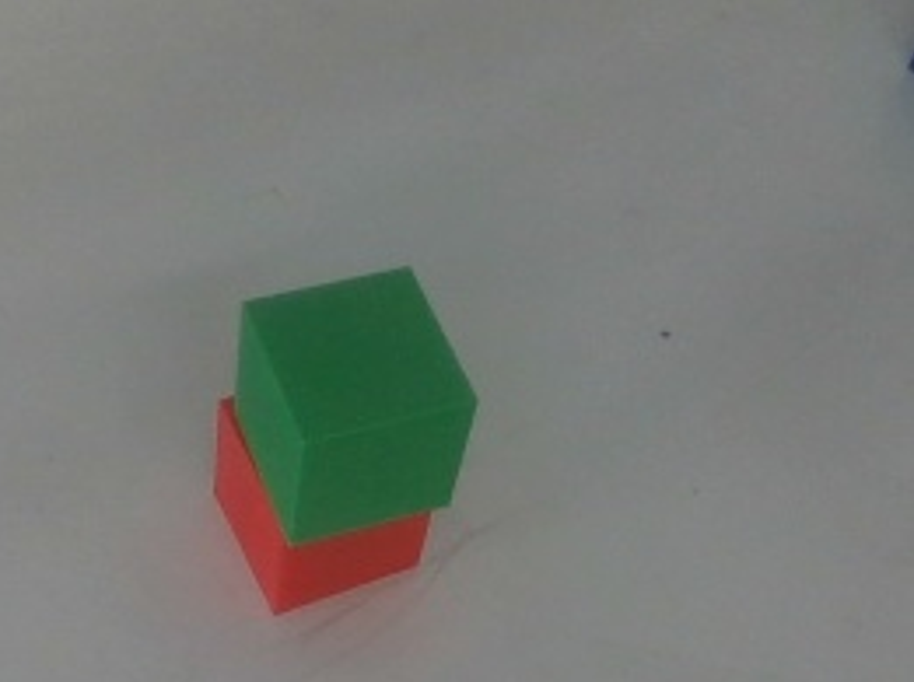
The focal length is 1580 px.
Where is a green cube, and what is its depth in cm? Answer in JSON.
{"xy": [351, 393], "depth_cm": 42.1}
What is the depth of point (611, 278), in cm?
60.8
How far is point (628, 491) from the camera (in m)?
0.542
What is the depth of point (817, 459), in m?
0.556
